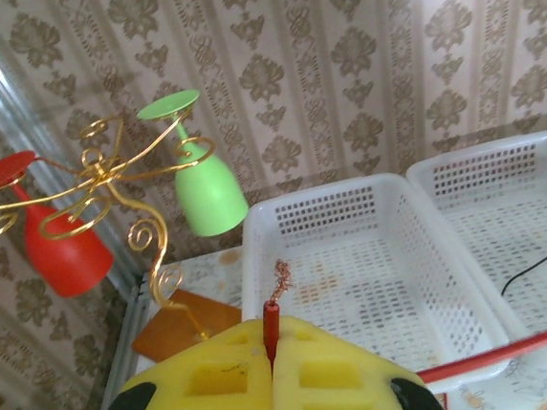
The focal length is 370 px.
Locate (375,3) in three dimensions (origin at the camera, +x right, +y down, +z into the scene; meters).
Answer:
(0.142, -0.280, 0.514)

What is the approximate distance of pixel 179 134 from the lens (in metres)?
0.439

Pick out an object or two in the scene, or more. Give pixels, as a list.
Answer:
- red cable (271, 321)

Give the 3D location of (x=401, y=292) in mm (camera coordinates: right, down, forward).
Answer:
(185, 128, 543)

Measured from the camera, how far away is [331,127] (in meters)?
0.617

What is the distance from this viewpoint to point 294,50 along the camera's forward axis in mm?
539

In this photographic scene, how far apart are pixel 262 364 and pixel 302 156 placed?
1.921 feet

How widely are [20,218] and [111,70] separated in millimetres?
243

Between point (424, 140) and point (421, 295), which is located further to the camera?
point (424, 140)

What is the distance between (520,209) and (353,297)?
31.9cm

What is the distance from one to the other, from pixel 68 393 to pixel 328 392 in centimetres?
59.0

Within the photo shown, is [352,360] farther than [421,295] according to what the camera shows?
No

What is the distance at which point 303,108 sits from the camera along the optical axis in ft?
1.942

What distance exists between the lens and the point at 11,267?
47.3cm

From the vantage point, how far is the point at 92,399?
55.9 cm

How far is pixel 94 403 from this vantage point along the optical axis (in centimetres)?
56.1

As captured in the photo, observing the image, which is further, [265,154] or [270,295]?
[265,154]

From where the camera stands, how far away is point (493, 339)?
363mm
